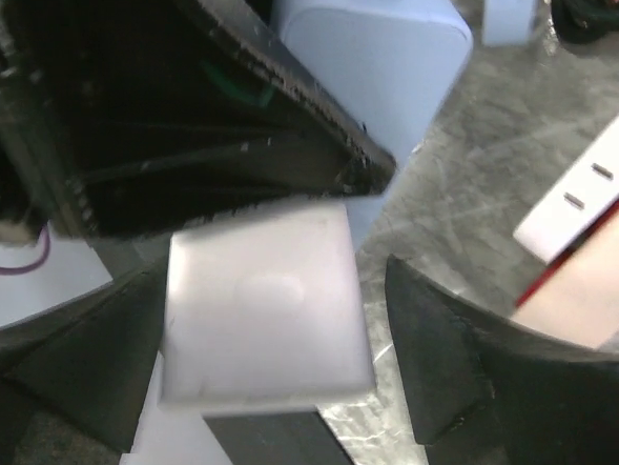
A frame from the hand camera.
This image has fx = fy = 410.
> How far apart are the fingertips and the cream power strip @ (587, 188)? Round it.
approximately 11 cm
